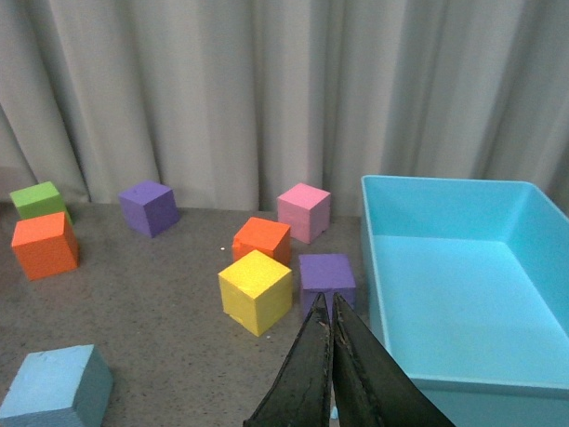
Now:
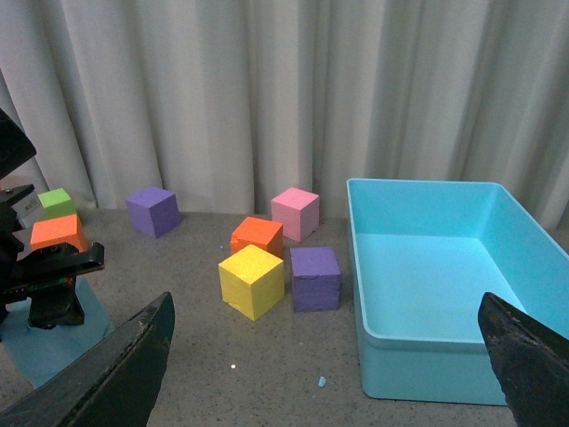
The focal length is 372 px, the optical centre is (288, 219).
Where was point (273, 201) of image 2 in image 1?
[280, 198]
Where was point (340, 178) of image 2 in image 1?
[353, 174]
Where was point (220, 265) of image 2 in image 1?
[221, 275]
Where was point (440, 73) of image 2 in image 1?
[467, 58]
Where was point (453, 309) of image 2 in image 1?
[481, 325]
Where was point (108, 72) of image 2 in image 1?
[97, 54]
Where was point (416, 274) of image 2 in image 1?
[437, 283]
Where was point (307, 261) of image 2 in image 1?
[318, 271]
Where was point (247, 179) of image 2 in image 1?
[251, 173]
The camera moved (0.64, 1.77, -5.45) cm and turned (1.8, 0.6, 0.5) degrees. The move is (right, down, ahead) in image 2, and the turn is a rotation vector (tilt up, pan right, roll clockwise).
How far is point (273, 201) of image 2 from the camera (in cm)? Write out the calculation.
Match in image 1: (280, 198)
Lens distortion: small
Without the rotation = (280, 198) rotated by (-1.8, -0.6, -0.5) degrees = (276, 210)
Shift in y = 210 - 201 = 9 px, too small to triangulate
Depth by eye ~ 62.7 cm
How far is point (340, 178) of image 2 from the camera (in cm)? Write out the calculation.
Match in image 1: (353, 174)
Lens distortion: small
Without the rotation = (353, 174) rotated by (-1.8, -0.6, -0.5) degrees = (348, 185)
Shift in x = 348 - 340 = 8 px, too small to triangulate
Depth by eye ~ 70.5 cm
